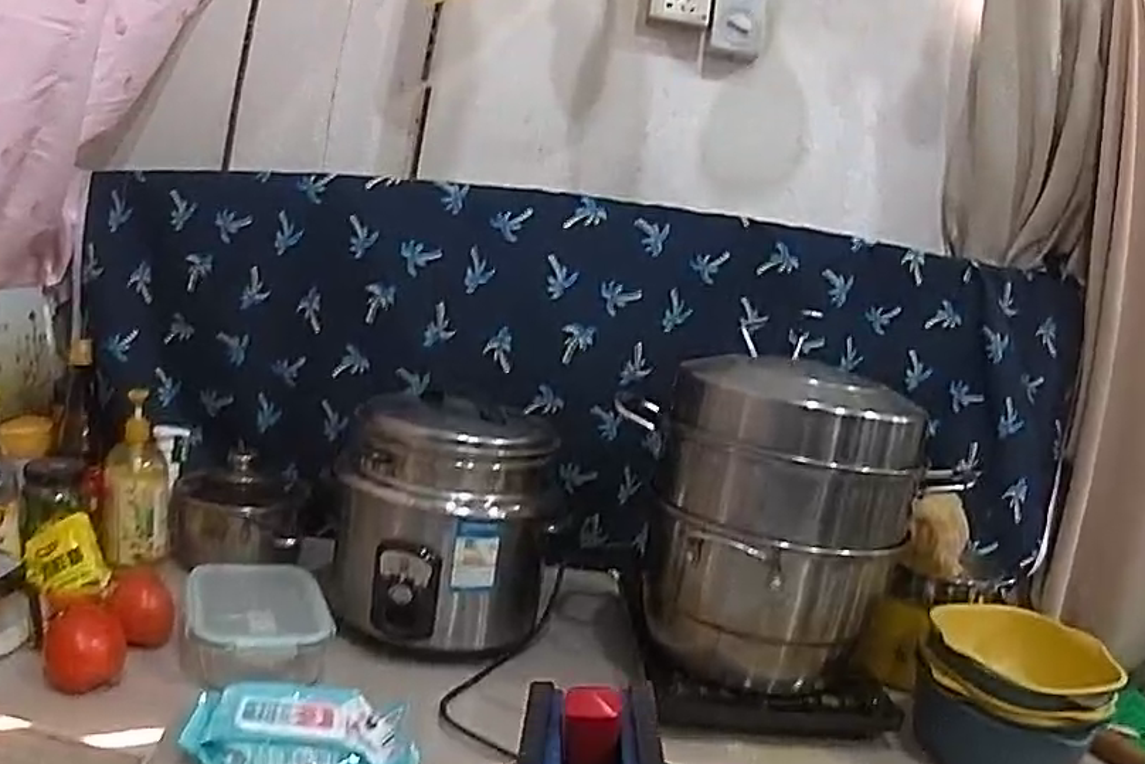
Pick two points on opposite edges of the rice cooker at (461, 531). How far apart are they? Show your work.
Real span ≈ 22.6 cm
Edge pixels: (338, 518), (545, 541)
Span in the image = √((545 - 338)² + (541 - 518)²) = 208 px
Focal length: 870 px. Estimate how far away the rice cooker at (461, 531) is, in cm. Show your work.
Distance from the camera = focal length × real span / span in the image = 870 × 22.6 / 208 = 94.5 cm
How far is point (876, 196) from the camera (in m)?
1.247
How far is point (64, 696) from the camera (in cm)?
70.0
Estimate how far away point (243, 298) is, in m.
1.108
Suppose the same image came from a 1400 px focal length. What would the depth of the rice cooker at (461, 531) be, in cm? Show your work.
Distance from the camera = focal length × real span / span in the image = 1400 × 22.6 / 208 = 152.1 cm
